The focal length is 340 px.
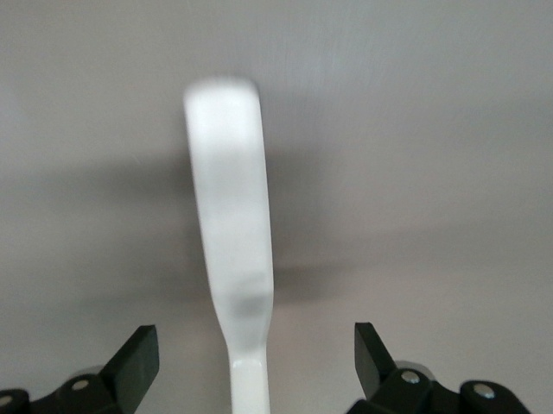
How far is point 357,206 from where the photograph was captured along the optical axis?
228mm

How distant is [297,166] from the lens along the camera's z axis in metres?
0.218

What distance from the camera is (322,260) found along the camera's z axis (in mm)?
238

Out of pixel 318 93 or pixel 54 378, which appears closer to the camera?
pixel 318 93

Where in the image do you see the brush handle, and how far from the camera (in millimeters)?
(229, 216), 179 millimeters

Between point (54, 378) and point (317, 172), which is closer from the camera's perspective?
point (317, 172)

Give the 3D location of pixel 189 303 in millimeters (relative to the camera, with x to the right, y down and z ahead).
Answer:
(-65, 69, 242)

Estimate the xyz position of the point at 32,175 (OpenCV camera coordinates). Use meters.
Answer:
(-0.157, -0.021, 0.210)

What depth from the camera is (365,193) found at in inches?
8.88

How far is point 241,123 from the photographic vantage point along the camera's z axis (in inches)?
6.63

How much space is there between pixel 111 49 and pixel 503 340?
348 mm

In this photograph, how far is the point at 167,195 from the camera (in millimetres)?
219

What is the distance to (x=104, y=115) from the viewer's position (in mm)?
202

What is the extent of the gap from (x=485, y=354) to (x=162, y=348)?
10.08 inches

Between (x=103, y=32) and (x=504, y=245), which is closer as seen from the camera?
(x=103, y=32)

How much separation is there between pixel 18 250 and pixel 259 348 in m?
0.175

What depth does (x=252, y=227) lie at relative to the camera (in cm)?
18.3

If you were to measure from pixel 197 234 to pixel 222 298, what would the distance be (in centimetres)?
5.4
